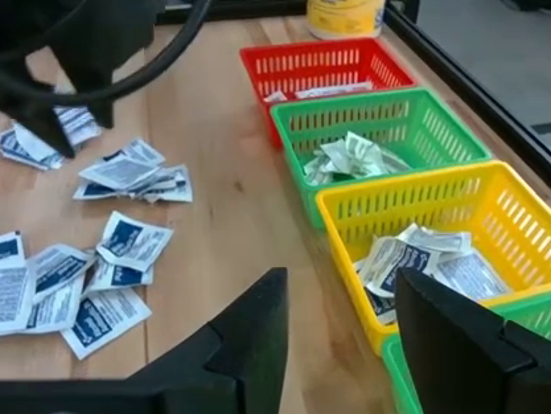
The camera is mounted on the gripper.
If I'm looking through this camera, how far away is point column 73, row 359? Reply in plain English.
The camera is separated from point column 73, row 359 by 27.0 centimetres.
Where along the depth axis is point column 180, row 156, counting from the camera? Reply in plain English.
Measured from the camera, point column 180, row 156 is 41.5 centimetres away.
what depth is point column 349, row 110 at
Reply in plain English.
Point column 349, row 110 is at a depth of 38.8 centimetres.
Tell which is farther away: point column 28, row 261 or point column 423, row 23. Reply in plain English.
Ranking point column 28, row 261 and point column 423, row 23 by depth, the farther comes out as point column 423, row 23.
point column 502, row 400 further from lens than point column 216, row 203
no
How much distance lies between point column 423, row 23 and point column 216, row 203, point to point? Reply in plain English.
Measured in 3D, the distance from point column 423, row 23 to point column 216, row 203 is 302.9 centimetres.
